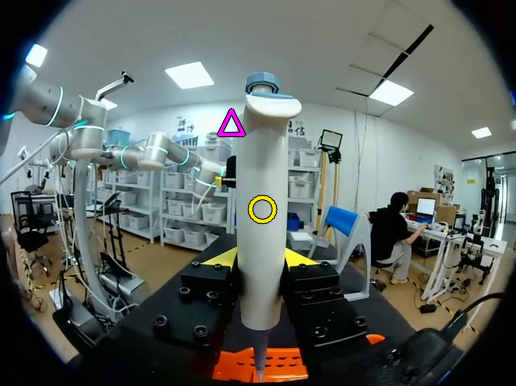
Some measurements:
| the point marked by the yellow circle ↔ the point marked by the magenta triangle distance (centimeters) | 300 |
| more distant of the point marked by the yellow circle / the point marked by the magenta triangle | point marked by the magenta triangle |
